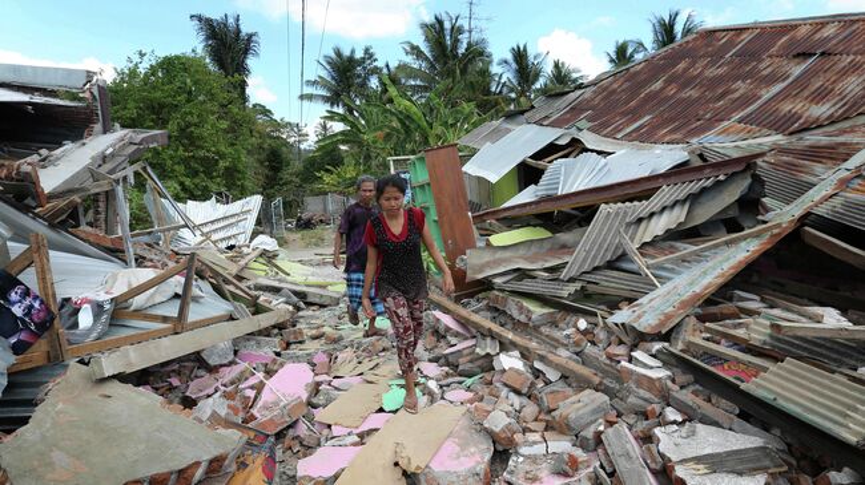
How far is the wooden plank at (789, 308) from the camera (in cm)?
308.2
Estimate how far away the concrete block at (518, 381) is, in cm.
309.6
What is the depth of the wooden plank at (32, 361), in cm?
289.5
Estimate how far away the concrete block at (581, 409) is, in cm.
263.1
